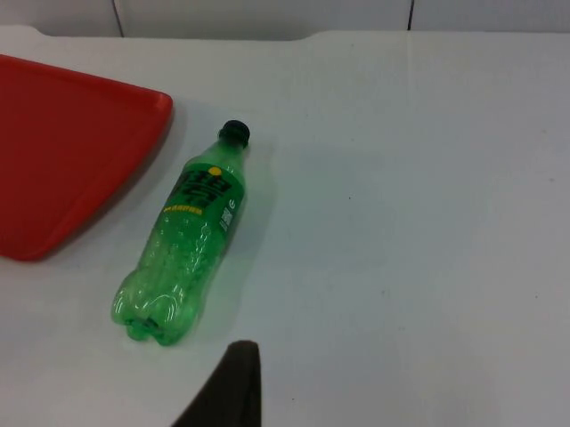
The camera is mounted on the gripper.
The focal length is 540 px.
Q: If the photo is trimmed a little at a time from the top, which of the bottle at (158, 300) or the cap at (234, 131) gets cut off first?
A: the cap
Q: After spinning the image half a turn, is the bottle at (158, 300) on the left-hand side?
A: no
